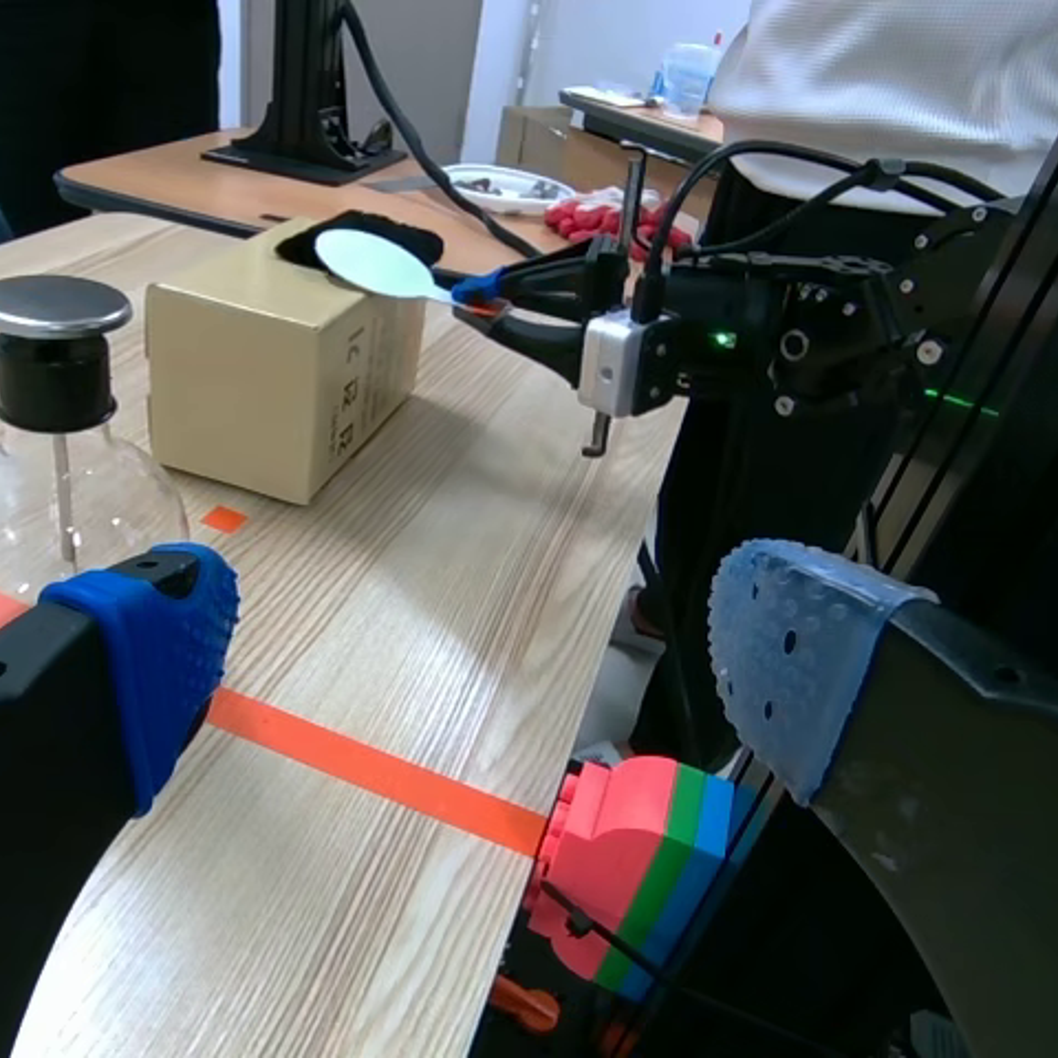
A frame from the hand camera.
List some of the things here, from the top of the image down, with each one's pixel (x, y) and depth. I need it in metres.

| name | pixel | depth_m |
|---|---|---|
| black monitor stand | [305, 133] | 1.090 |
| beige cardboard box | [530, 137] | 2.285 |
| white bowl | [514, 186] | 1.088 |
| beige cardboard box | [270, 373] | 0.435 |

